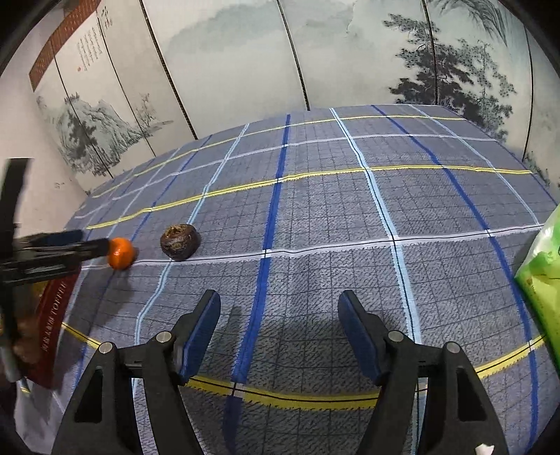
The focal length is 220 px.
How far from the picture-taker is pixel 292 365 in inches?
4.35

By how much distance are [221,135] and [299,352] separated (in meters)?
0.509

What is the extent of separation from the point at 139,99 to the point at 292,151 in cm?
108.0

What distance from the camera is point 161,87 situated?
26.59 inches

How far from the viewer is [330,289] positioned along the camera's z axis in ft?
0.458

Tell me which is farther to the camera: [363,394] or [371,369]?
[363,394]

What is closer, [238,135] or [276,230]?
[276,230]

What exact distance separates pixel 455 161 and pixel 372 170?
0.131m

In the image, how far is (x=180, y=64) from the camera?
575 mm

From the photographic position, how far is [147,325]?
6.03 inches

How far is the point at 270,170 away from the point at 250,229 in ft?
0.360

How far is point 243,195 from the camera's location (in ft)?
0.817

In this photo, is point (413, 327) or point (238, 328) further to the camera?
point (238, 328)

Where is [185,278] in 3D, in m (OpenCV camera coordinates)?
(-0.085, 0.038, 0.181)

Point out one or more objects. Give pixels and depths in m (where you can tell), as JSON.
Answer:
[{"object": "red box", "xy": [48, 325]}, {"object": "green bag", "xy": [542, 276]}, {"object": "painted folding screen", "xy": [244, 63], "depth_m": 0.589}]

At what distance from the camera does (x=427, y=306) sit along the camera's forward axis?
0.358ft

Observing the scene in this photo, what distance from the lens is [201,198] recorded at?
0.274 metres

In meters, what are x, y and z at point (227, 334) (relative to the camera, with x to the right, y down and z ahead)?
(-0.035, 0.067, 0.135)
